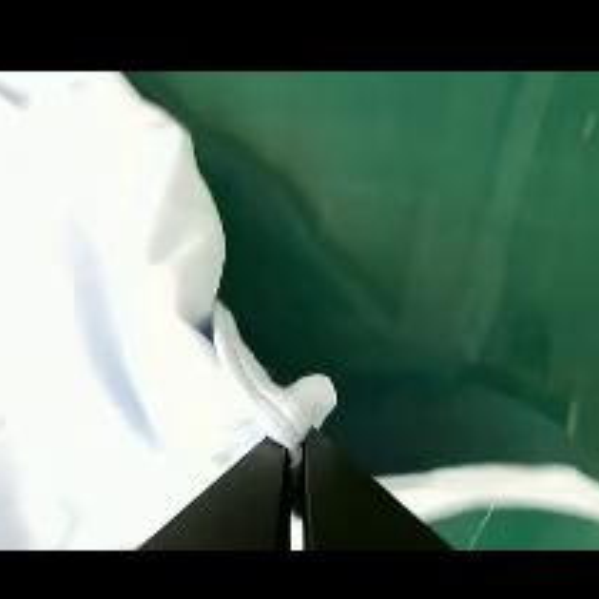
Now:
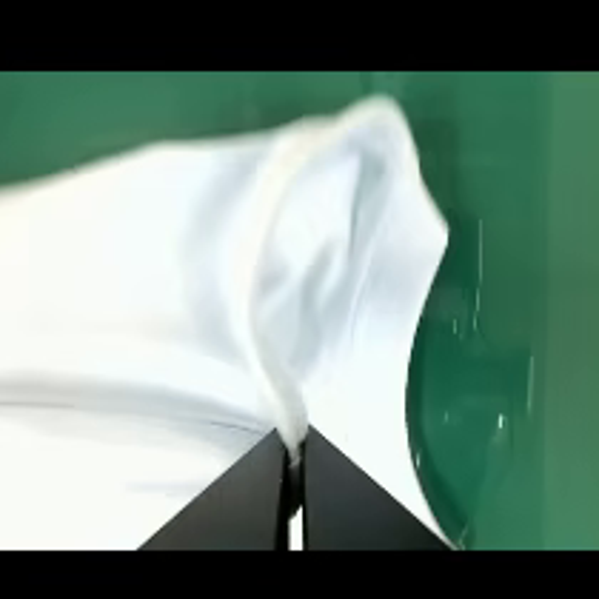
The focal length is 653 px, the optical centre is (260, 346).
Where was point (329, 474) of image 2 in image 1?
on the gripper
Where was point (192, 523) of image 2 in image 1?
on the gripper
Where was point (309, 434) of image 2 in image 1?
on the gripper
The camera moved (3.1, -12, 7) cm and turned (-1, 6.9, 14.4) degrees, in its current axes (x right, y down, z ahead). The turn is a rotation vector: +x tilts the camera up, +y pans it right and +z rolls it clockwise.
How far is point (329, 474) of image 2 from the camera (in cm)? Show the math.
In image 1: it moves with the camera, so can't triangulate
Estimated depth: about 13.3 cm
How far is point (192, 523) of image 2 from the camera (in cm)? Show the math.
In image 1: it moves with the camera, so can't triangulate
Estimated depth: about 11.2 cm
